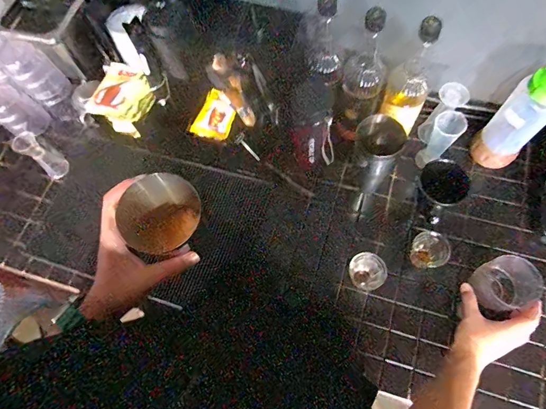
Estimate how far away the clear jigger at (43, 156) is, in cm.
71.9
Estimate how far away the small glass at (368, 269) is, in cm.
61.9
